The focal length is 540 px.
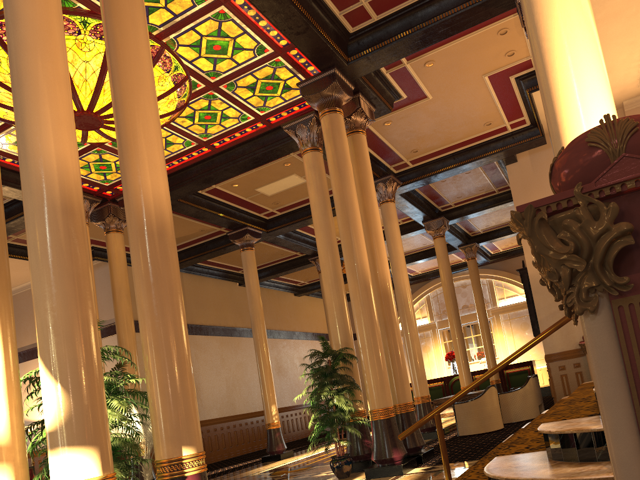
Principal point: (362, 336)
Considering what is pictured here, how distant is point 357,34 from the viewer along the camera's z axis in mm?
7677

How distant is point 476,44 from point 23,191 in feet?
24.0

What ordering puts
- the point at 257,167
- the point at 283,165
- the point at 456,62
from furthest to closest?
the point at 283,165 > the point at 257,167 > the point at 456,62

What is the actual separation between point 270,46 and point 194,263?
9.39m

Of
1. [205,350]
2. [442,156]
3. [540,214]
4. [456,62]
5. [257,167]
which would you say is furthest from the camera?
[205,350]

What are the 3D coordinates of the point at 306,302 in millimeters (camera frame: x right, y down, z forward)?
(-2493, -1495, 23886)

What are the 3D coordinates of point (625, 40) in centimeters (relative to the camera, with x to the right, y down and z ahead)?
(443, -508, 933)

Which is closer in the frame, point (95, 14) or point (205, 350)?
point (95, 14)

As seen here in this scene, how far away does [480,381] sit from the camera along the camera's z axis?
204 inches

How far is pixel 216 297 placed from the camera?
18.4 m

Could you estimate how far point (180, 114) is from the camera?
866cm

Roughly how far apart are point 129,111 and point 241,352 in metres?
15.1

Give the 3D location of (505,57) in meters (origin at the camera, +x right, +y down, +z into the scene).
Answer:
(2.29, -4.61, 8.96)

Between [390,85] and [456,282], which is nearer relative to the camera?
[390,85]

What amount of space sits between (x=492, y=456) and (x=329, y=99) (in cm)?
611

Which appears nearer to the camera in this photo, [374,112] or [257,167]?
[374,112]

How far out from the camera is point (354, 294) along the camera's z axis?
778 centimetres

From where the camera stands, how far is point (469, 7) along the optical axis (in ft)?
23.5

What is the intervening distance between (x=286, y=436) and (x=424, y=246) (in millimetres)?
8701

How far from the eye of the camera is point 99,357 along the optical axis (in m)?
3.48

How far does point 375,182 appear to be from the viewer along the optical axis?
12235 millimetres

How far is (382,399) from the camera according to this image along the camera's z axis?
7.57 metres

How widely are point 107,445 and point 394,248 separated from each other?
9.41 metres
